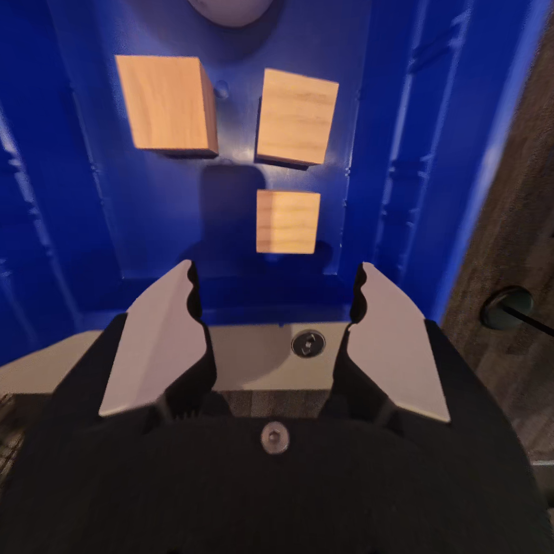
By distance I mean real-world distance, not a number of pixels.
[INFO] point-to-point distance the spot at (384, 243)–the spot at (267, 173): 3.8 inches
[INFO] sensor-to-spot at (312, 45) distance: 5.7 inches
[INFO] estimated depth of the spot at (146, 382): 2.5 inches
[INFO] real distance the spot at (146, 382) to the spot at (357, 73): 8.0 inches
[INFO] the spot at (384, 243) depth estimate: 5.6 inches
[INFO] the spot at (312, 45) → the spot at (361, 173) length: 3.3 inches
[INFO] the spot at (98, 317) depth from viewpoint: 6.0 inches
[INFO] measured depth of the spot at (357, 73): 5.9 inches
